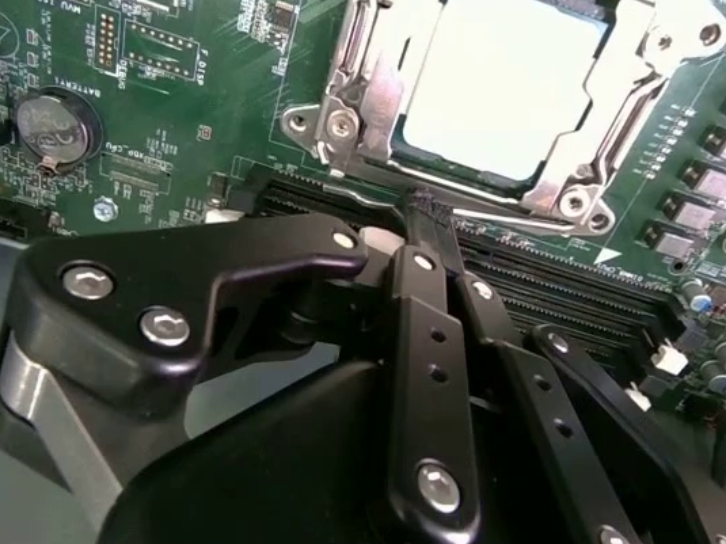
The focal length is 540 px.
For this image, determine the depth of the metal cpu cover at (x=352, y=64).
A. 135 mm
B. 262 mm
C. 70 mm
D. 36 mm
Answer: A.
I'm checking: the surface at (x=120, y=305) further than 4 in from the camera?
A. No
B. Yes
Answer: A.
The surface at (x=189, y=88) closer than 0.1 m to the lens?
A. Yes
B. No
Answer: B.
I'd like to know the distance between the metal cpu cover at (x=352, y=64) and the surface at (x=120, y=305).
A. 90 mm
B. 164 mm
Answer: A.
